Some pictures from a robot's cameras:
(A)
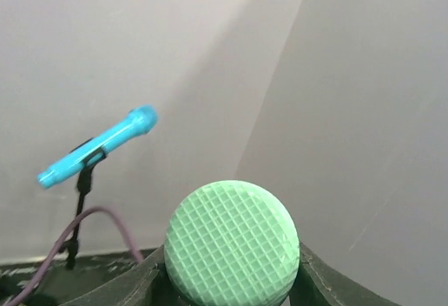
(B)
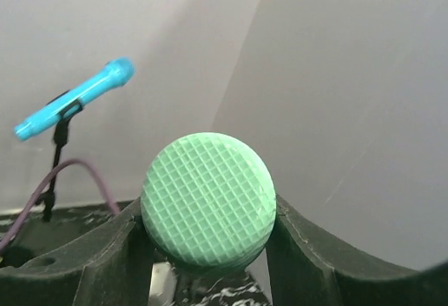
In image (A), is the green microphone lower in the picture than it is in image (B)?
yes
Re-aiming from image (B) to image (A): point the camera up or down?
up
